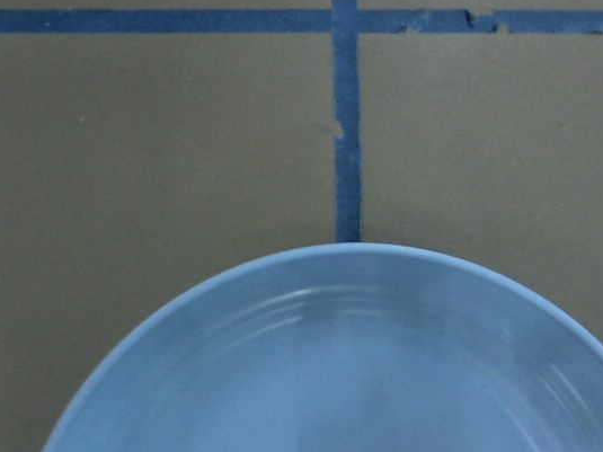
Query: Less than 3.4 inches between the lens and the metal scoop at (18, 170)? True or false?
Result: not in view
